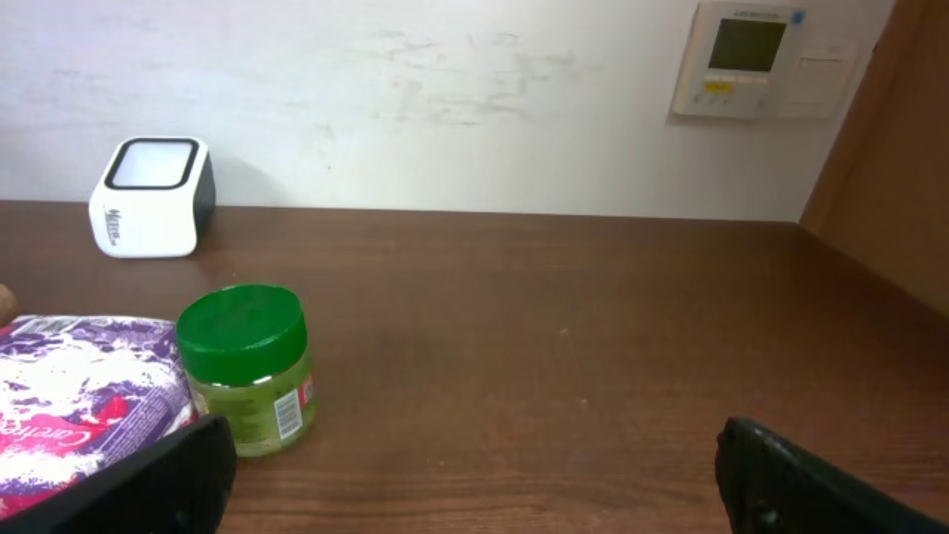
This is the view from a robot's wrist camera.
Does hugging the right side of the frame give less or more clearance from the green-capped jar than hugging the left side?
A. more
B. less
A. more
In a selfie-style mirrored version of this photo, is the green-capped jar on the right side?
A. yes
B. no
A. yes
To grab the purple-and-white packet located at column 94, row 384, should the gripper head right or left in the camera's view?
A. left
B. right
A. left
